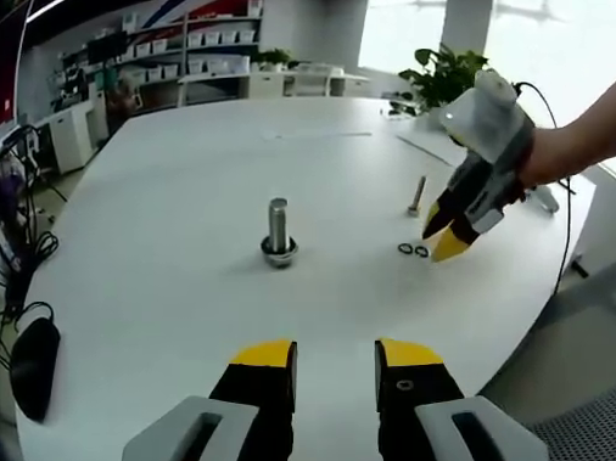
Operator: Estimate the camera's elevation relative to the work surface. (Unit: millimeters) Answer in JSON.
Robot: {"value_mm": 193}
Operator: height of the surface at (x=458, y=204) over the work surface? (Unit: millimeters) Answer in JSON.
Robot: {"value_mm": 67}
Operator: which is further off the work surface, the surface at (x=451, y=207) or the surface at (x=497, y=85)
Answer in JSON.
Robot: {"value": "surface at (x=497, y=85)"}
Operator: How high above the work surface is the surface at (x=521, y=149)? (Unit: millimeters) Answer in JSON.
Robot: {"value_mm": 160}
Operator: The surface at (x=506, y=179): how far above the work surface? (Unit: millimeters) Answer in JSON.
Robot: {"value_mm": 127}
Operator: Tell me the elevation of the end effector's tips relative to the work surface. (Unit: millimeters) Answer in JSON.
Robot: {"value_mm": 78}
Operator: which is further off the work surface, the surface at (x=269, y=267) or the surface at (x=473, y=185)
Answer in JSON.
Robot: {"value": "surface at (x=473, y=185)"}
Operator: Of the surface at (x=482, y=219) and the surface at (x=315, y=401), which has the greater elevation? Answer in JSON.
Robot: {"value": "surface at (x=482, y=219)"}
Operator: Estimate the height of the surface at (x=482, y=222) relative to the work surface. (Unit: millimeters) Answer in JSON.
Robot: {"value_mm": 78}
